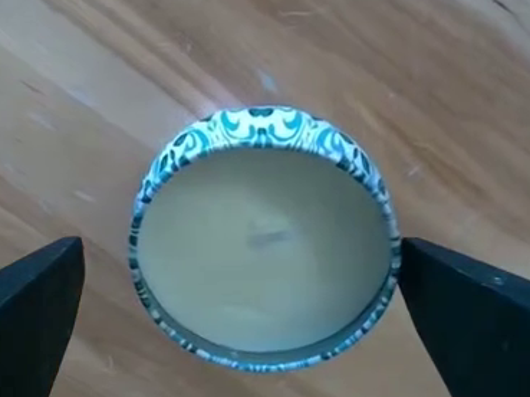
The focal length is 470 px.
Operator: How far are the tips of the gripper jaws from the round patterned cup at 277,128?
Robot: The gap is 3.1 cm.
